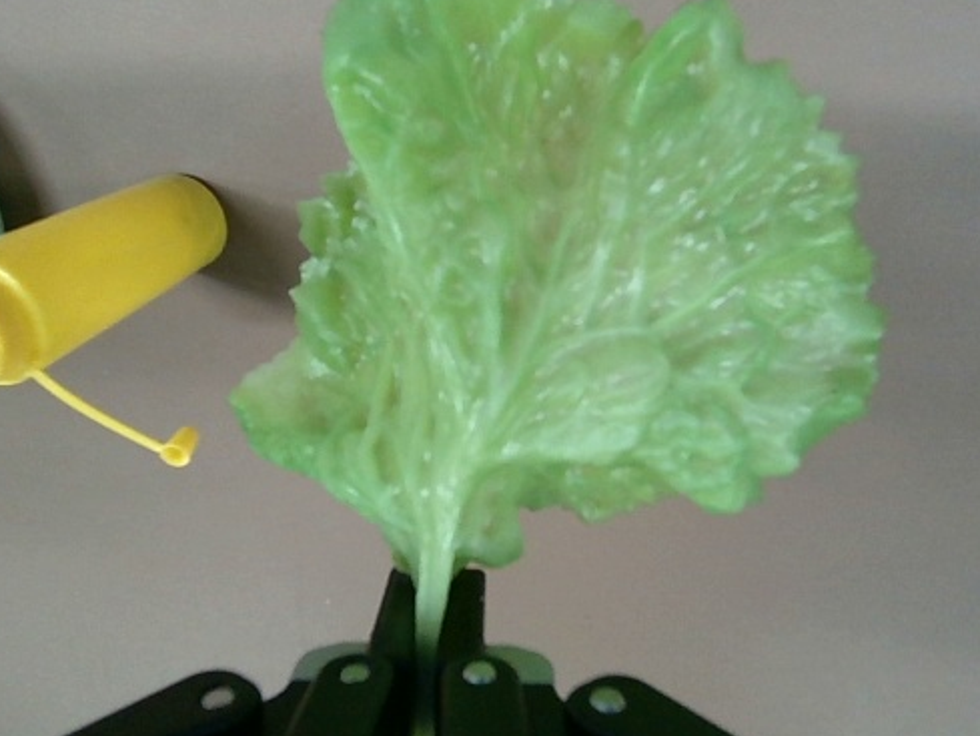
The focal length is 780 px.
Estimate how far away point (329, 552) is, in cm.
45.5
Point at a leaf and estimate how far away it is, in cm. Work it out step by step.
Pixel: (566, 291)
Edges: (325, 30), (741, 511)
Size in pixels = √((741 − 325)² + (511 − 30)²) = 636 px
Physical size ≈ 11.4 cm
Depth = focal length × physical size / size in pixels = 780 × 11.4 / 636 = 14.0 cm
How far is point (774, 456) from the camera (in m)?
0.140
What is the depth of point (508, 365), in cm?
13.3
